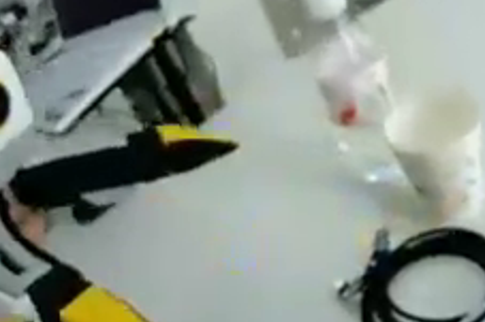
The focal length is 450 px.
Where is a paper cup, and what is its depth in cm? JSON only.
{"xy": [432, 129], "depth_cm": 33.6}
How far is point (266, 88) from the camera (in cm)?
66.0
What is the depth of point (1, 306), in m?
0.140
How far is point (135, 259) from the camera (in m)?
0.435
